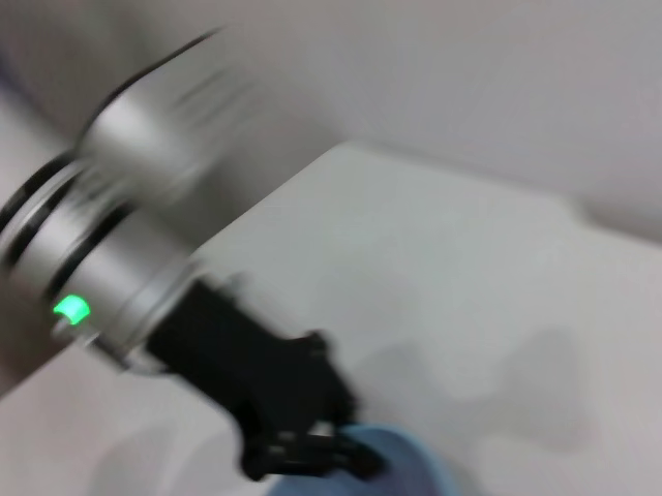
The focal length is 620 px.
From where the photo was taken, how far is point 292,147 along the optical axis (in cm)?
96.7

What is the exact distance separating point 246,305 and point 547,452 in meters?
0.35

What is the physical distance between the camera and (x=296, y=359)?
336 millimetres

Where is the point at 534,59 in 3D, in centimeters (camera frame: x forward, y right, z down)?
(50.6, 15.7, -15.3)

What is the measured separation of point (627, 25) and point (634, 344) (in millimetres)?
215

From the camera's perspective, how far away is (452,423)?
0.43 metres

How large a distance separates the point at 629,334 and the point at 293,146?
63.0 centimetres

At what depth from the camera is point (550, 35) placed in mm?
481

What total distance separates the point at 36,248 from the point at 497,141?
0.44 m

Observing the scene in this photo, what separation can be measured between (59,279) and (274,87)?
645 mm

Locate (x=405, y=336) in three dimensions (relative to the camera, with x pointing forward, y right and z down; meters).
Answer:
(0.518, 0.056, 0.072)

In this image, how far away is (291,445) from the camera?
31.6 centimetres

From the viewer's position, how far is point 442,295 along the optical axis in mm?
539

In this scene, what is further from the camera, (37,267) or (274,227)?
(274,227)

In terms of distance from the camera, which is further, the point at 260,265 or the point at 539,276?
the point at 260,265

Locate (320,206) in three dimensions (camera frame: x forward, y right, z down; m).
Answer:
(0.753, -0.022, -0.052)

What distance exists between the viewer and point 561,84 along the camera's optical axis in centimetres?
50.2

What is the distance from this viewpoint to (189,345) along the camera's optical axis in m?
0.31

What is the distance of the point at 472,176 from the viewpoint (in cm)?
66.3

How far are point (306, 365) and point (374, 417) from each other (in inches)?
5.85

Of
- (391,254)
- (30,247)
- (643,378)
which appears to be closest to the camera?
(30,247)

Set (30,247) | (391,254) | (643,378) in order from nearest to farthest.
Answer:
1. (30,247)
2. (643,378)
3. (391,254)

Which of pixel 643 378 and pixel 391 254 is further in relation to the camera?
pixel 391 254
